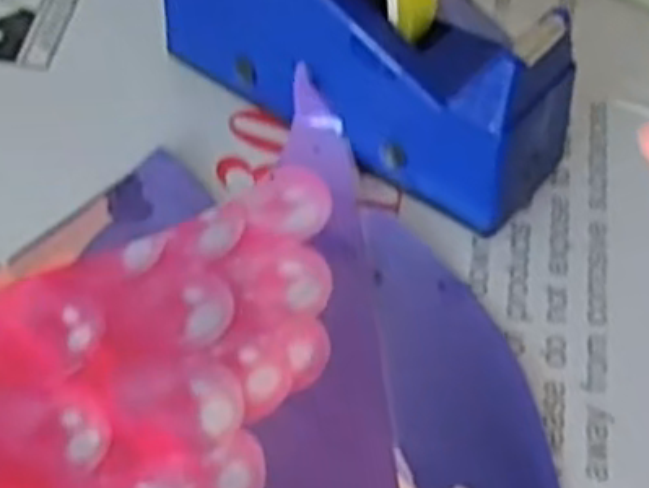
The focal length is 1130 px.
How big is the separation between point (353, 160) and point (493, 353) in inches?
4.83

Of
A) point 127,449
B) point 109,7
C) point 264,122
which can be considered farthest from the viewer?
point 109,7

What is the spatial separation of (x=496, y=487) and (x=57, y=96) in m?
0.305

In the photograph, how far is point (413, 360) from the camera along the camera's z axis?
48.9cm

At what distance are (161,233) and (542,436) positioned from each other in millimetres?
201

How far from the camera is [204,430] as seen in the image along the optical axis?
18.39 inches

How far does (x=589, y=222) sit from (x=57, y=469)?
0.269m

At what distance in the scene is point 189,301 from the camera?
1.677 ft

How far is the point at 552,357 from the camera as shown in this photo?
49.0cm

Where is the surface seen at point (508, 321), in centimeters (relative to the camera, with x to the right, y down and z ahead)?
(8.3, 3.5, 50.2)

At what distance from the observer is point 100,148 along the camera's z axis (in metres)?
0.571

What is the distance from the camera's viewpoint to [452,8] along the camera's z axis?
529 mm

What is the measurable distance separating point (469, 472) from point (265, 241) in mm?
149

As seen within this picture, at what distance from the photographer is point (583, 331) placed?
0.499 meters

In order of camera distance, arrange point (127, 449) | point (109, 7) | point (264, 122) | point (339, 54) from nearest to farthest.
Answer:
point (127, 449) → point (339, 54) → point (264, 122) → point (109, 7)

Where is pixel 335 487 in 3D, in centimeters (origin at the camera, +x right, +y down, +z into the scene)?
(0.5, 9.8, 45.0)

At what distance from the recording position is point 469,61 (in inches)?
19.72

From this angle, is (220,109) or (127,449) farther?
(220,109)

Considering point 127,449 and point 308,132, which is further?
point 308,132

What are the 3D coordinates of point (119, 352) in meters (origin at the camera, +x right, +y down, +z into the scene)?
(-0.088, 0.047, 0.493)

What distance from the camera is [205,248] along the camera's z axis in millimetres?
530

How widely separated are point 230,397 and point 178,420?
0.023m

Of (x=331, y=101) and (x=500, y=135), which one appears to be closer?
(x=500, y=135)
